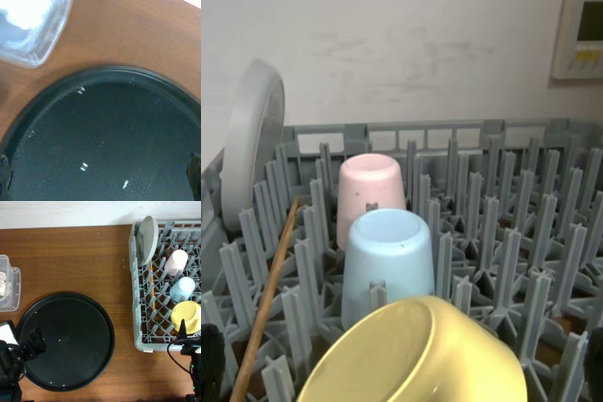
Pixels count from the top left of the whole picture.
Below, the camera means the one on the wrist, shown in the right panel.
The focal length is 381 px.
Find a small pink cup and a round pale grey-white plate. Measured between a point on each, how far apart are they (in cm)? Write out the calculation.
Small pink cup: pixel (370, 189), depth ≈ 35.4 cm
Round pale grey-white plate: pixel (251, 126), depth ≈ 34.1 cm
Offset in the image plane ≈ 12.0 cm
Depth offset = 35.4 - 34.1 = 1.3 cm
Distance = sqrt(offset in the image plane^2 + depth offset^2) = sqrt(12.0^2 + 1.3^2) = 12.1 cm
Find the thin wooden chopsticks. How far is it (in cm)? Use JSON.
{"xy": [265, 303], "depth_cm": 31.9}
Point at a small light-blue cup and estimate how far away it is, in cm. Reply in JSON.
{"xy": [387, 261], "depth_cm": 25.0}
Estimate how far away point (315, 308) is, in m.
0.310
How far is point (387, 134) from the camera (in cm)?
54.7
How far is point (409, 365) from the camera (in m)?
0.163
